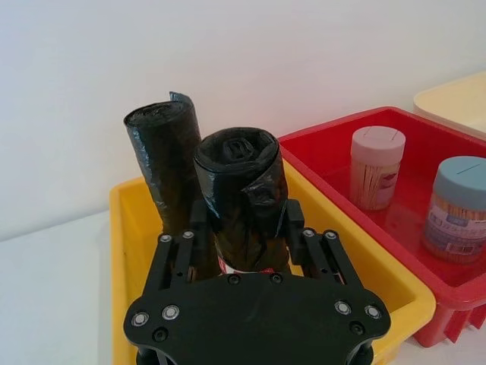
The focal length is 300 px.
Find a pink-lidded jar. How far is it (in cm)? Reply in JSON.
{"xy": [377, 167], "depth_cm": 32.0}
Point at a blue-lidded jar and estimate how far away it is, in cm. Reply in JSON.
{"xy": [456, 210], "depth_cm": 25.2}
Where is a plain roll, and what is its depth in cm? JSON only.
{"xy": [163, 163], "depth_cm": 21.4}
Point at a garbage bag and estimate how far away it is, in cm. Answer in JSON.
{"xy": [242, 189], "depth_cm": 15.6}
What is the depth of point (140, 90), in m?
0.352
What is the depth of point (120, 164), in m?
0.399
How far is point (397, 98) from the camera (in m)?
0.493
